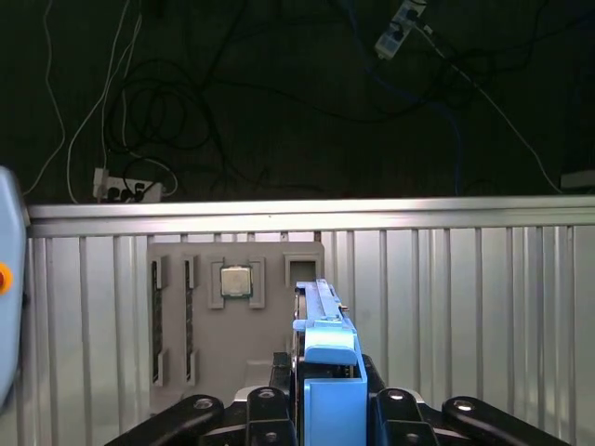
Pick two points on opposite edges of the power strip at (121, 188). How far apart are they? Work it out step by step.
True size ≈ 22.7 cm
Edges: (93, 183), (160, 196)
Size in the image = √((160 − 93)² + (196 − 183)²) = 68 px
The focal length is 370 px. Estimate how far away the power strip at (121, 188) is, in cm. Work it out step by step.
Depth = focal length × true size ÷ size in the image = 370 × 22.7 ÷ 68 = 123.5 cm
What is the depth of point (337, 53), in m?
1.285
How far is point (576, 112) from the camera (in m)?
1.329
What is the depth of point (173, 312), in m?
0.427
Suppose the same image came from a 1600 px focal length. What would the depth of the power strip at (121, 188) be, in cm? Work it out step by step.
Depth = focal length × true size ÷ size in the image = 1600 × 22.7 ÷ 68 = 534.1 cm
